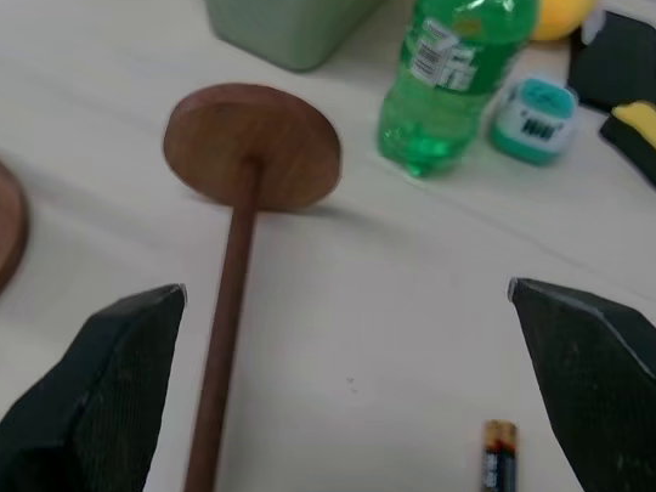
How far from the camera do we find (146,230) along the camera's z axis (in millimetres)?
260

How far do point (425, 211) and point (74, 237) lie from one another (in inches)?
8.12

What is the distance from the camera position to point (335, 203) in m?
0.29

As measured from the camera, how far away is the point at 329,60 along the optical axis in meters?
0.38

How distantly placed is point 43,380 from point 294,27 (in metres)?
0.32

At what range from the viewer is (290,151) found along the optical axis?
23.4 centimetres

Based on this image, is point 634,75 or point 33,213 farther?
point 634,75

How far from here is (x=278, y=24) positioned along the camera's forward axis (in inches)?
13.21

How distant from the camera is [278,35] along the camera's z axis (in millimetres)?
344

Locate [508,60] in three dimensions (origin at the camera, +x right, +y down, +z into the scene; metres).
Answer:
(0.093, -0.097, 0.255)

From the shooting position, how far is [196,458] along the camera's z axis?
0.17 m

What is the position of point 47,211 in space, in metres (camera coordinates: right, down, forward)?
(-0.155, -0.019, 0.256)

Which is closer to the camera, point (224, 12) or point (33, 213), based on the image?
point (33, 213)

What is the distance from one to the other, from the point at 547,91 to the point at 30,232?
34.4cm

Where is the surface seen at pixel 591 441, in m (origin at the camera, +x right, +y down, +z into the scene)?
(0.041, 0.031, 0.077)

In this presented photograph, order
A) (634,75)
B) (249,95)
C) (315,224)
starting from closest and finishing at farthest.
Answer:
(249,95) → (315,224) → (634,75)

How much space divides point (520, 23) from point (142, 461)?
9.86 inches

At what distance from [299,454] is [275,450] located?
1.1 cm

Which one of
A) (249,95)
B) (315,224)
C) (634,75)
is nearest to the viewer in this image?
(249,95)

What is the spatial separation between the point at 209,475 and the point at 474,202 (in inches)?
9.08

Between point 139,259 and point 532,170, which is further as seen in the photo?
point 532,170

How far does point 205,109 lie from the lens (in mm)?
211

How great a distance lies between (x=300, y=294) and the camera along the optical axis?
0.25 m
